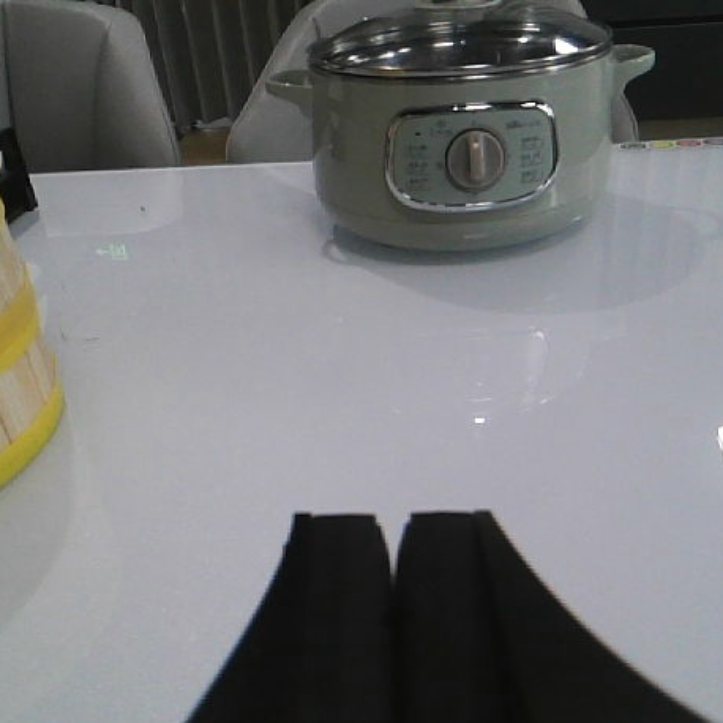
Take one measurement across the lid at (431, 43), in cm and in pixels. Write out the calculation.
True span ~ 23.4 cm
Opposite edges: (310, 52), (610, 31)
Apparent span = sqrt((610 - 310)**2 + (52 - 31)**2) = 301 px
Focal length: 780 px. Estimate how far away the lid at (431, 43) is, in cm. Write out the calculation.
Distance = focal length * true span / apparent span = 780 * 23.4 / 301 = 60.6 cm
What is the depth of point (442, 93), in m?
0.524
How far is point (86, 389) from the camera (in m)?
0.478
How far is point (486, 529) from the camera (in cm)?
11.0
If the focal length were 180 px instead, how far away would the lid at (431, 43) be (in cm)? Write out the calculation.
Distance = focal length * true span / apparent span = 180 * 23.4 / 301 = 14.0 cm
